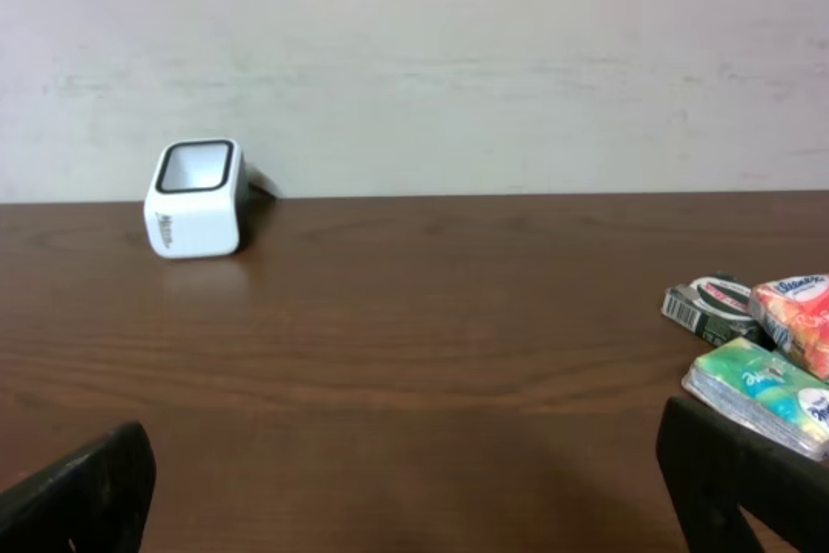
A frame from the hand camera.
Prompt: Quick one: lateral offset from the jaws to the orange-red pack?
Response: right: 26.3 centimeters

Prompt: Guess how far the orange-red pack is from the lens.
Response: about 30.1 centimeters

